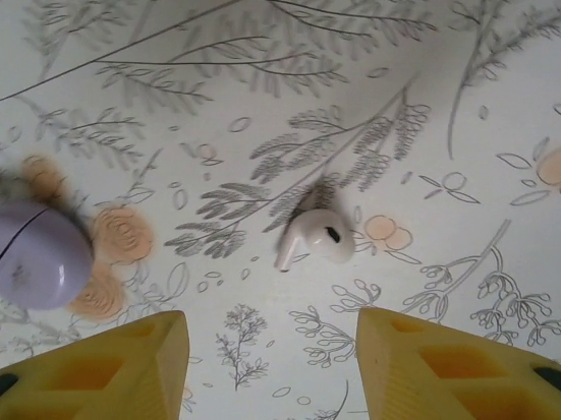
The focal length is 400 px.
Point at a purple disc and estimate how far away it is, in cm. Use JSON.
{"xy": [31, 255], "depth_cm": 15.0}
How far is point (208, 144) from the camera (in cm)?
14.0
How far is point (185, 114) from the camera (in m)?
0.137
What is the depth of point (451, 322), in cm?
15.3
